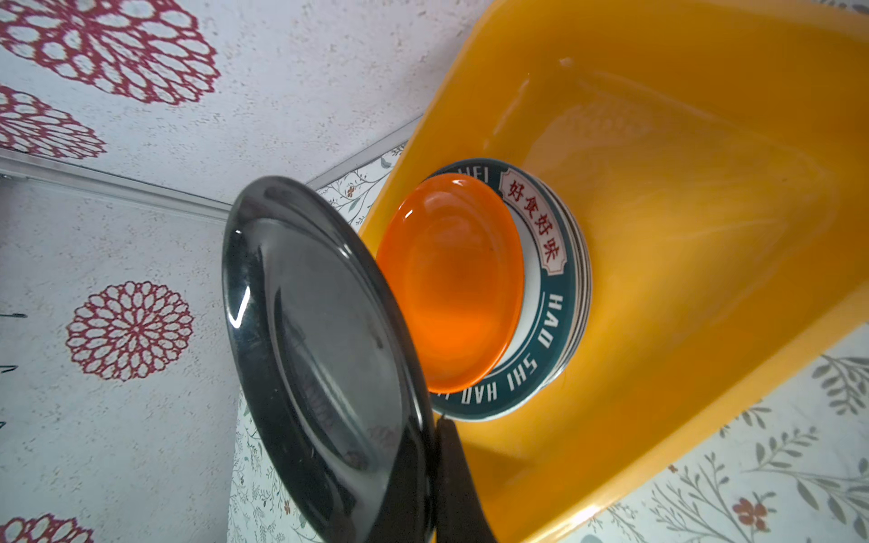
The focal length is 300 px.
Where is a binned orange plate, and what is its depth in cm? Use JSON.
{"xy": [451, 264], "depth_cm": 23.3}
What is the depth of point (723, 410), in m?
0.118
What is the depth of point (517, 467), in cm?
23.4
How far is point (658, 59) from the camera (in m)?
0.177
